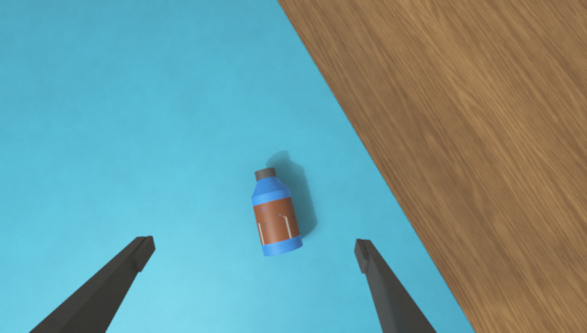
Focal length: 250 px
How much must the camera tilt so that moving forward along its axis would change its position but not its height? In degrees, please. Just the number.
81
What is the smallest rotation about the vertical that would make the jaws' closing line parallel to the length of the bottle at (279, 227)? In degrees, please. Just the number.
75
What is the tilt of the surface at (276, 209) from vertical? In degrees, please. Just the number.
79
